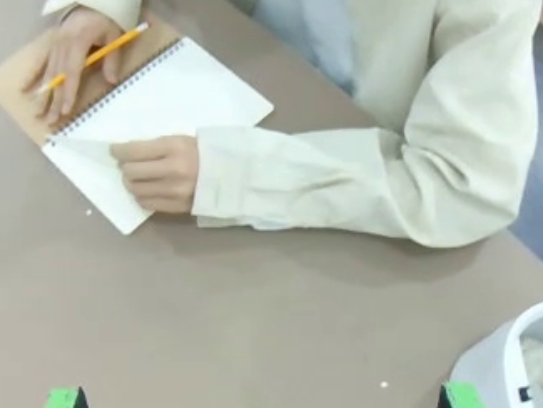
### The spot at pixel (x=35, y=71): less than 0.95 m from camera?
Yep.

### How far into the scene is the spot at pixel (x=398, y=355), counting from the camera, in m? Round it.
0.53 m.

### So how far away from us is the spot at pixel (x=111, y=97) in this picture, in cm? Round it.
64 cm.

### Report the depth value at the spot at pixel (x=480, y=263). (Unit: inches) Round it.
23 in.

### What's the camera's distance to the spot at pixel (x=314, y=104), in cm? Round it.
65 cm.

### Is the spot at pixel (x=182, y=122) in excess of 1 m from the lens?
Nope.

